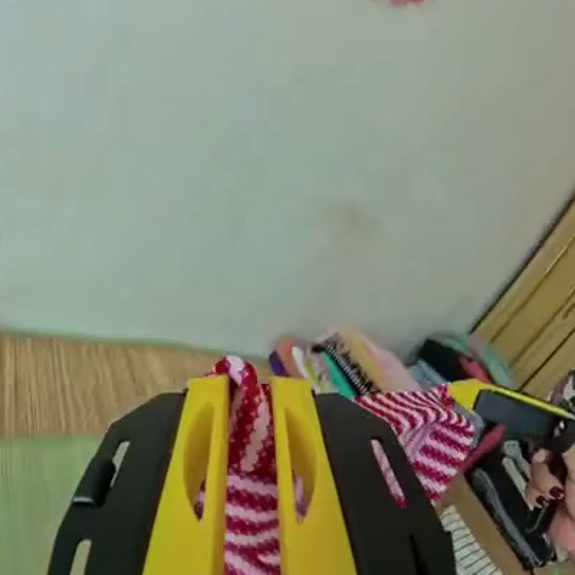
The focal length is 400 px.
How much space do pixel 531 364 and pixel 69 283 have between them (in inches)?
97.87

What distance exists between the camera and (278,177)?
119.7 centimetres

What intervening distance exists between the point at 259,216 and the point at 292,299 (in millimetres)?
407

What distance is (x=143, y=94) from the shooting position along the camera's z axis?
2.817 ft

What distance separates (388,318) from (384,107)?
41.17 inches

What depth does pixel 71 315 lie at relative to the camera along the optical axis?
105.6 cm

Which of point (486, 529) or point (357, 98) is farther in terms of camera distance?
point (486, 529)

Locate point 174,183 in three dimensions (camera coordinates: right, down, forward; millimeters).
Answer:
(-283, -279, 1030)

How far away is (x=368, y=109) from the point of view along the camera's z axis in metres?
1.23

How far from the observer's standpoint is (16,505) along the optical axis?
0.58 meters

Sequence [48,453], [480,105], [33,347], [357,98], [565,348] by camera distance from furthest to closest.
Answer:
[565,348], [480,105], [357,98], [33,347], [48,453]

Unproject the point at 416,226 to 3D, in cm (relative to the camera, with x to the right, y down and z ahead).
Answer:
(53.2, -26.8, 167.4)

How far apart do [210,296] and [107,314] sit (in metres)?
0.34

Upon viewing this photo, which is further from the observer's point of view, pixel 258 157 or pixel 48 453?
pixel 258 157

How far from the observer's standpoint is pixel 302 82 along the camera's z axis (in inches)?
41.74

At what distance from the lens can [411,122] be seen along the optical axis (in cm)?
134.1

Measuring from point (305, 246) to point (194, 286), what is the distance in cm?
40.7

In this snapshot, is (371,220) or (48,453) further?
(371,220)

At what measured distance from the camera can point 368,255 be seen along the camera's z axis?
1.62 metres

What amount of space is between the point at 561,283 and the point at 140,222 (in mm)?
2458

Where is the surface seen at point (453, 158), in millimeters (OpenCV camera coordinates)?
(654, -534, 1550)

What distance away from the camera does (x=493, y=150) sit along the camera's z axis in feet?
5.42

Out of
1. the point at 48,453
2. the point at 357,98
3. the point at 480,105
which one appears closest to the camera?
the point at 48,453
